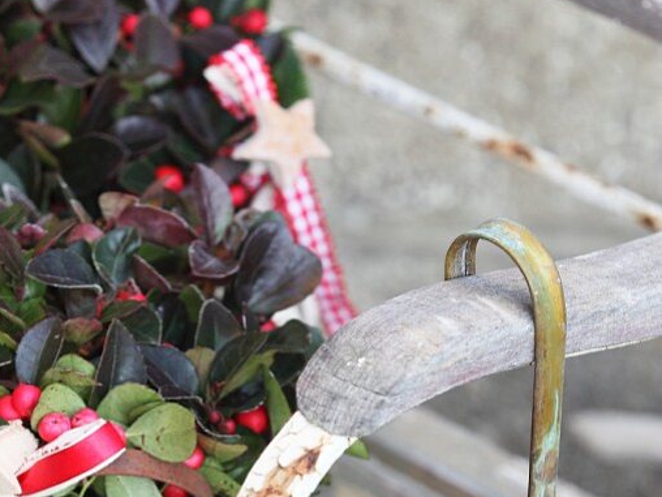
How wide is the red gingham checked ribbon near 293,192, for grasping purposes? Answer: approximately 2 centimeters
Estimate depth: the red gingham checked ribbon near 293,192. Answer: approximately 126 centimeters
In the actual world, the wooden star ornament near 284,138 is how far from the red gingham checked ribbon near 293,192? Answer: approximately 3 centimeters
